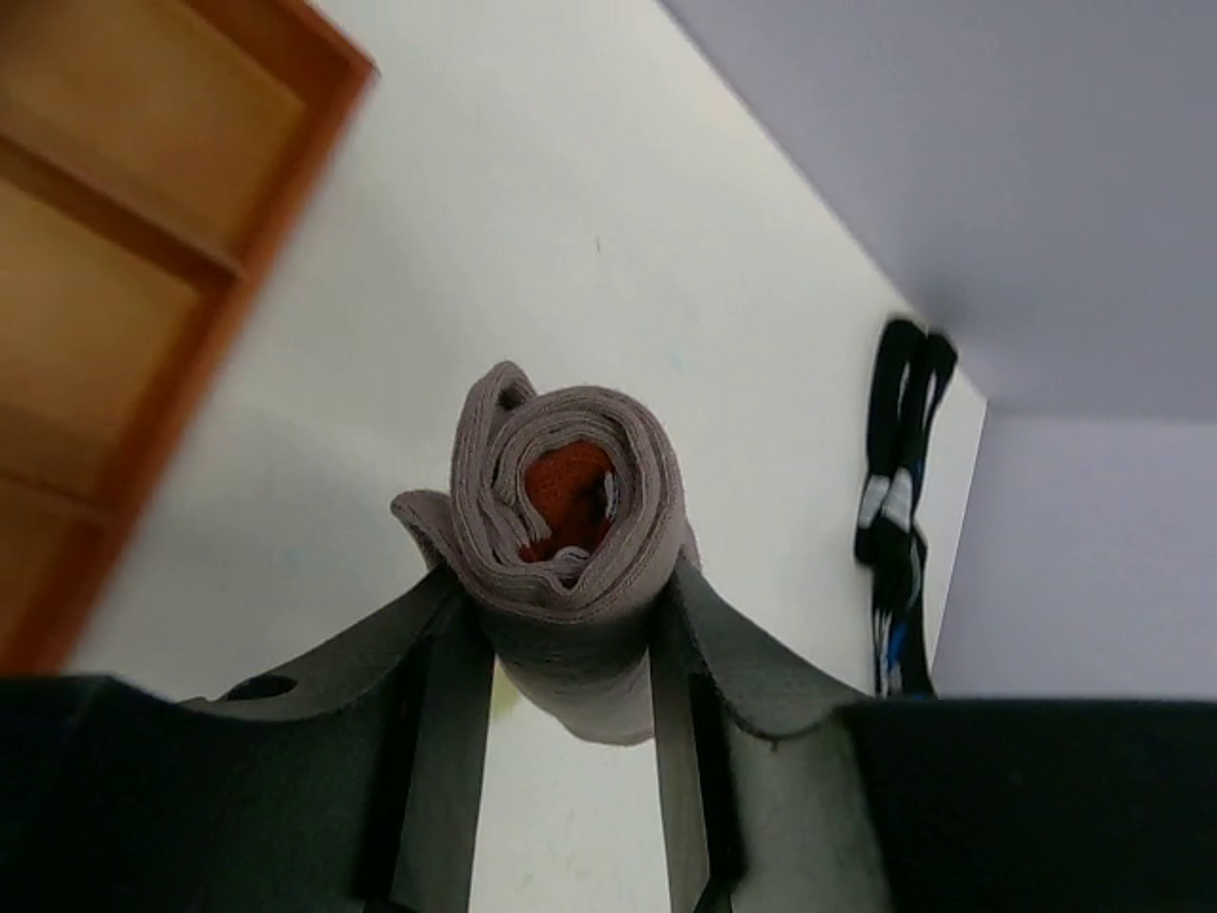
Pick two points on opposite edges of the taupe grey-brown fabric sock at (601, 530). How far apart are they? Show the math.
Actual span ≈ 3.7 cm
Endpoints: (481, 617), (680, 474)
Apparent span = √((680 − 481)² + (617 − 474)²) = 245 px
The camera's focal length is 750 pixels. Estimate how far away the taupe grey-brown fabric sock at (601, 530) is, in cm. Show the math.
Distance = focal length × actual span ÷ apparent span = 750 × 3.7 ÷ 245 = 11.3 cm
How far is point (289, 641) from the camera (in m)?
0.301
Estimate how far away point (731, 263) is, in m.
0.480
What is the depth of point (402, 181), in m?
0.316
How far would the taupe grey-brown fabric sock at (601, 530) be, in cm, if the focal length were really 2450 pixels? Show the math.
Distance = focal length × actual span ÷ apparent span = 2450 × 3.7 ÷ 245 = 37.0 cm
